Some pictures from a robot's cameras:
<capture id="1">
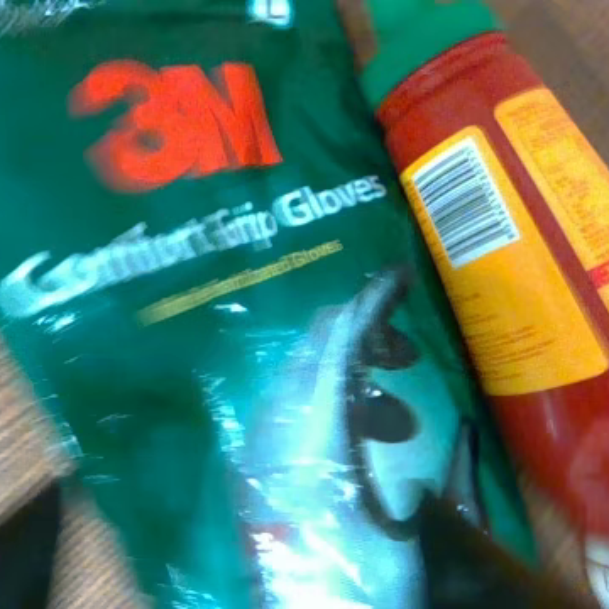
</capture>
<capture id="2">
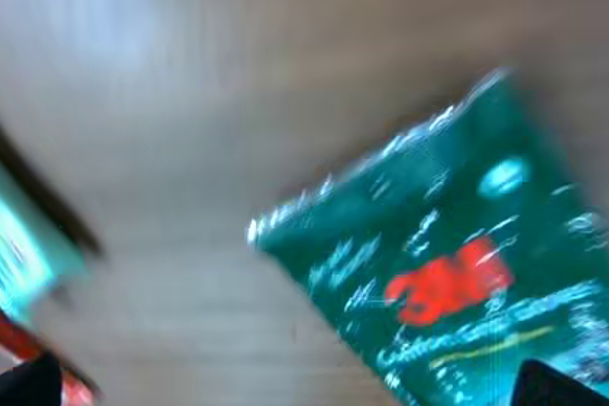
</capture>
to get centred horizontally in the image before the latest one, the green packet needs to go right.
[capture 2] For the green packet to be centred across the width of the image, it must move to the left.
